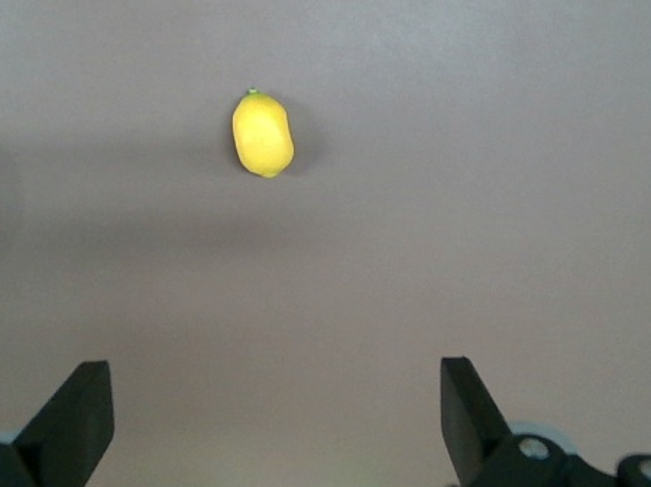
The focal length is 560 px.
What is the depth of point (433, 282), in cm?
64.1
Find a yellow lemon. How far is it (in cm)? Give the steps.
Location: (264, 145)
Edges: (252, 88), (271, 177)
Span in the image = √((271 − 252)² + (177 − 88)²) = 91 px
Physical span ≈ 9.3 cm
Depth = focal length × physical span ÷ span in the image = 560 × 9.3 ÷ 91 = 57.2 cm
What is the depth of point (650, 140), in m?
0.614
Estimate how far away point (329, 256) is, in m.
0.636
